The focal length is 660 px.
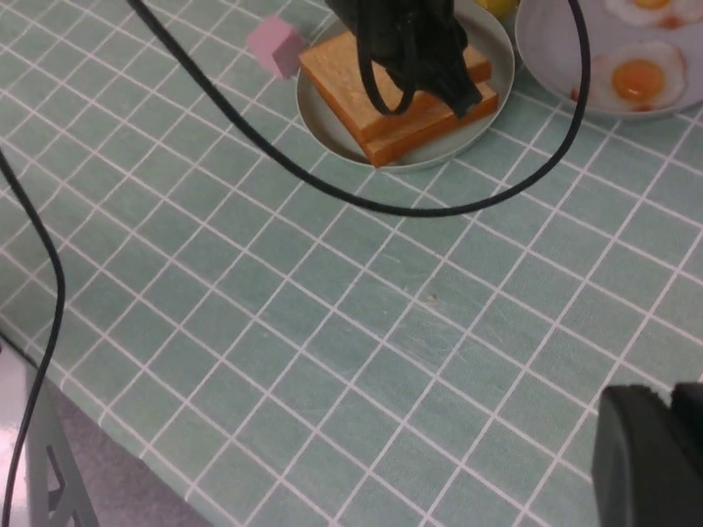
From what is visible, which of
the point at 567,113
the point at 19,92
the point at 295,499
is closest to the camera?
the point at 295,499

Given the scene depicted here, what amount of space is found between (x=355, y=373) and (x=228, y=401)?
0.319ft

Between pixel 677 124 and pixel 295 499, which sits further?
pixel 677 124

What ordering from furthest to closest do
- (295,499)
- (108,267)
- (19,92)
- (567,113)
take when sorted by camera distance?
(19,92), (108,267), (567,113), (295,499)

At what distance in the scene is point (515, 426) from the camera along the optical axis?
1.444 ft

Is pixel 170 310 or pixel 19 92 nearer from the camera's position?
pixel 170 310

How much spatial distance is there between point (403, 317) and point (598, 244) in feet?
0.51

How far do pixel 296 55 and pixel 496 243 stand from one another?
261 mm

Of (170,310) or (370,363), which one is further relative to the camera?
(170,310)

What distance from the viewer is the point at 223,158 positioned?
60.2 cm

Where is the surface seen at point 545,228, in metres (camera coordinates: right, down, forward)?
(0.147, -0.027, 0.498)

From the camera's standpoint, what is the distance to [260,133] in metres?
0.60

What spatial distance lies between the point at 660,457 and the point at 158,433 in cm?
46.4

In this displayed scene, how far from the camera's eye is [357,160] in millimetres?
561

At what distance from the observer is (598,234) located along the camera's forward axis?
48.6 centimetres

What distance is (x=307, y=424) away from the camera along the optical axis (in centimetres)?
47.6

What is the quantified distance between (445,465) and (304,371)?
124 millimetres

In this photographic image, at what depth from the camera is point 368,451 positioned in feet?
1.50

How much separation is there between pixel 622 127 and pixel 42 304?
499mm

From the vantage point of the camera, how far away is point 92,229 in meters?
0.60

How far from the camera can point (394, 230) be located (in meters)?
0.53

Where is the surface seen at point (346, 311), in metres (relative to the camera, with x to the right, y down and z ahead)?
(-0.004, 0.037, 0.508)

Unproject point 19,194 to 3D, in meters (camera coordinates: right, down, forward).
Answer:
(-0.306, -0.064, 0.638)
